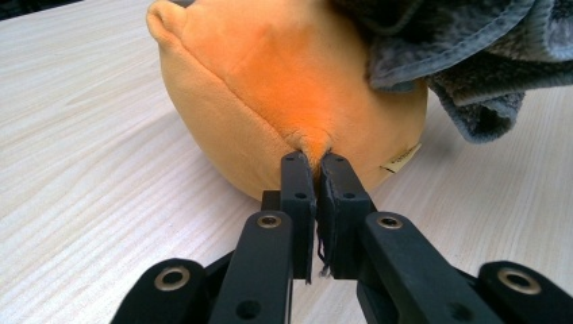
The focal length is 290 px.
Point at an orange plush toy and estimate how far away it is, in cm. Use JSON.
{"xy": [265, 57], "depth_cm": 12.4}
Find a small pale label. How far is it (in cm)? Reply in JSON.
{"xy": [400, 159], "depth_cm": 16.0}
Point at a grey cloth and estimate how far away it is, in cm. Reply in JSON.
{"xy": [466, 37], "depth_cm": 11.5}
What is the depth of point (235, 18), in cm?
12.6
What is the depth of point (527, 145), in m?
0.23
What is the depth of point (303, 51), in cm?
12.6
